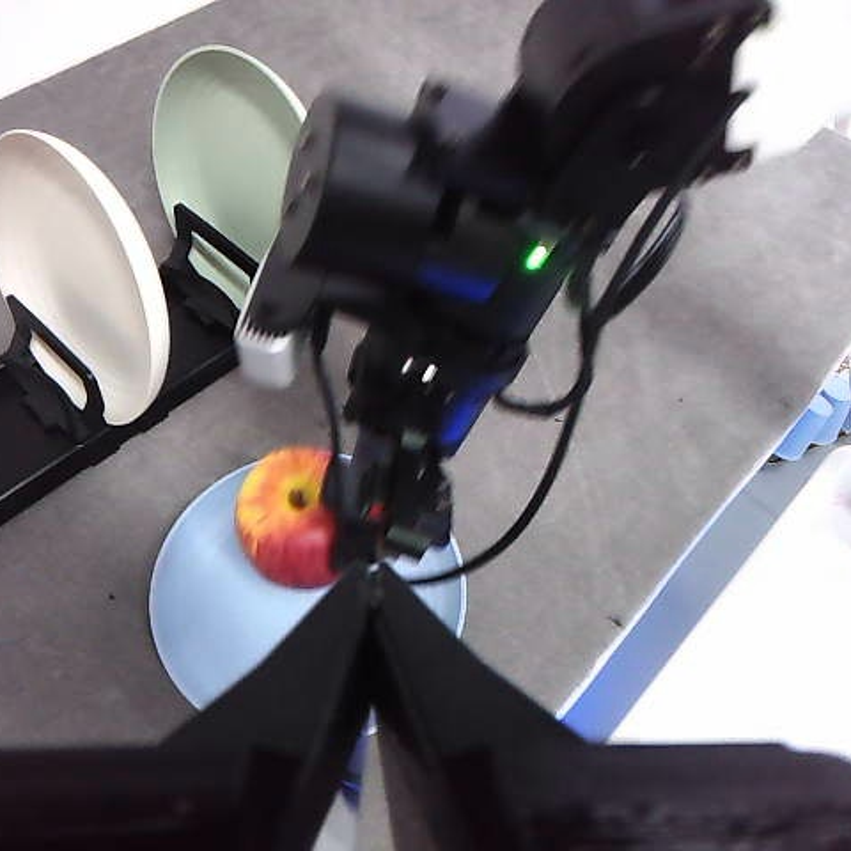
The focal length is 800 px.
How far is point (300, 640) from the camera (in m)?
0.101
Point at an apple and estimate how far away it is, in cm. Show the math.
Location: (289, 518)
Endpoints: (281, 449), (286, 586)
Apparent size = sqrt((286 - 281)**2 + (586 - 449)**2) = 137 px
Physical size ~ 9.0 cm
Depth = focal length * physical size / apparent size = 800 * 9.0 / 137 = 52.6 cm
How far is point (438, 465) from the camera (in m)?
0.379
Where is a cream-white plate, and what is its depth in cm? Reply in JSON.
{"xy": [75, 266], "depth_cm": 56.9}
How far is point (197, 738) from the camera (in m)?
0.079
